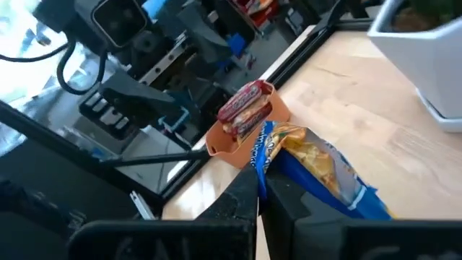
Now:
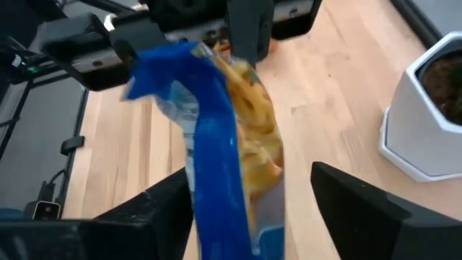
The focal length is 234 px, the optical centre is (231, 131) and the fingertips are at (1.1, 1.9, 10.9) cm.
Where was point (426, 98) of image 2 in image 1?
[402, 35]
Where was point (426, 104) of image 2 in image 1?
[405, 37]
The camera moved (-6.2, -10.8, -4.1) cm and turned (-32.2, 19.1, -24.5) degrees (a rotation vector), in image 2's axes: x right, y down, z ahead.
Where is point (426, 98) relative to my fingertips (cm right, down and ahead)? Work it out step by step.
In image 1: (402, 35)
Lens distortion: small
Corrected for the turn = (402, 35) rotated by (32.2, -19.1, 24.5) degrees = (393, -40)
Disparity in y = -40 - 98 = -138 px
Pixels from centre = -40 - 131 = -171 px
Depth = (focal length * move down - pixels from centre * move ahead) / disparity = (234 * (-10.8) - (-171) * (-4.1)) / (-138) = (-2527.2 - 701.1) / (-138) = -3228.3 / (-138) = 23.4 cm
Right of the camera ≈ 19.8 cm
Down from the camera ≈ -3.3 cm
From the fingertips = (right, down, depth) - fingertips = (19.8, -3.3, 23.4) - (1.1, 1.9, 10.9) = (18.7, -5.2, 12.5) cm
Between the fingers? no
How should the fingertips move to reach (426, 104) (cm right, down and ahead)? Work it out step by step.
In image 1: (405, 37)
Lens distortion: small
Corrected for the turn = (405, 37) rotated by (32.2, -19.1, 24.5) degrees = (393, -35)
Disparity in y = -35 - 104 = -139 px
Pixels from centre = -35 - 131 = -166 px
Depth = (focal length * move down - pixels from centre * move ahead) / disparity = (234 * (-10.8) - (-166) * (-4.1)) / (-139) = (-2527.2 - 680.6) / (-139) = -3207.8 / (-139) = 23.1 cm
Right of the camera ≈ 19.5 cm
Down from the camera ≈ -2.7 cm
From the fingertips = (right, down, depth) - fingertips = (19.5, -2.7, 23.1) - (1.1, 1.9, 10.9) = (18.4, -4.6, 12.2) cm
Between the fingers? no
